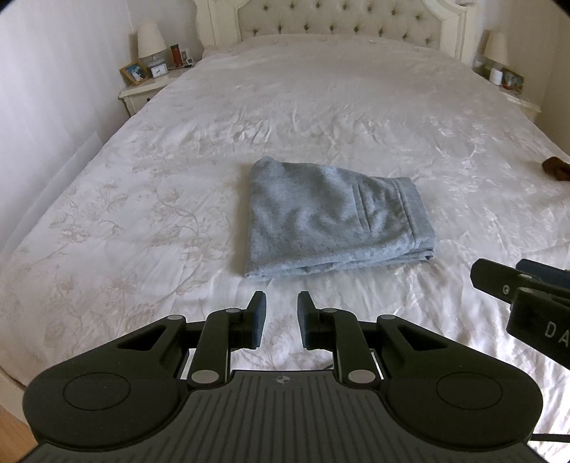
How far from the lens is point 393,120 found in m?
0.603

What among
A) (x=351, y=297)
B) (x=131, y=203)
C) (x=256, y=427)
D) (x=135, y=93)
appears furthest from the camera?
(x=135, y=93)

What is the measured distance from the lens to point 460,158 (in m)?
0.500

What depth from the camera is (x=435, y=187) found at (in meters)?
0.443

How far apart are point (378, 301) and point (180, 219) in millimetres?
343

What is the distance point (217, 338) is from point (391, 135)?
620 millimetres

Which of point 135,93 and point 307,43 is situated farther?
point 135,93

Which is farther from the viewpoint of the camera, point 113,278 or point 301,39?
point 301,39

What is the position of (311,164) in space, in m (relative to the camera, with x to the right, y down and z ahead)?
(0.045, -0.132, 0.446)

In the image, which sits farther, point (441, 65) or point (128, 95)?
point (128, 95)

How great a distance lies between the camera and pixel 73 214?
1.474 ft

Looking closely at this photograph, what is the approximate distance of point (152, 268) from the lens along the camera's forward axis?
14.61 inches

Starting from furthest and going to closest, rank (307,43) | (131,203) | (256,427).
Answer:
(307,43)
(131,203)
(256,427)

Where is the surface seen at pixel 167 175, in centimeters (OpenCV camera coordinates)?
(-25.6, -14.1, 51.6)

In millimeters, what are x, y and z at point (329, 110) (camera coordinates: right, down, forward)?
(116, -350, 645)

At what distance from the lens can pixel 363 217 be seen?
0.375 metres

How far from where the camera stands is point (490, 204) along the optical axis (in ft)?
1.337

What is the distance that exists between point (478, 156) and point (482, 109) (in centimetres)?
40.6

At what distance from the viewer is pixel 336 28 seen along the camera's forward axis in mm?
1273

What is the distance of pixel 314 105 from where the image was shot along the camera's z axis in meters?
0.672

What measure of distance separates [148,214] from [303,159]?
322 millimetres

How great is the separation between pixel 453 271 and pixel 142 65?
2.196 metres

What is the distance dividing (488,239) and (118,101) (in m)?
2.169
